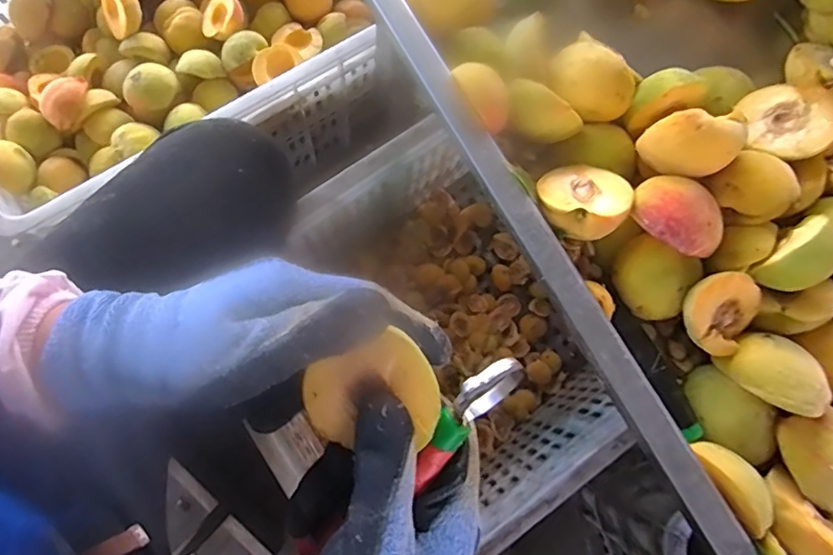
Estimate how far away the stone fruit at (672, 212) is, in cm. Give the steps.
Edges: (631, 215), (722, 215)
Real span ≈ 5.8 cm
Span in the image = 722 − 631 = 91 px
Focal length ≈ 540 px
Depth = focal length × real span ÷ span in the image = 540 × 5.8 ÷ 91 = 34.4 cm
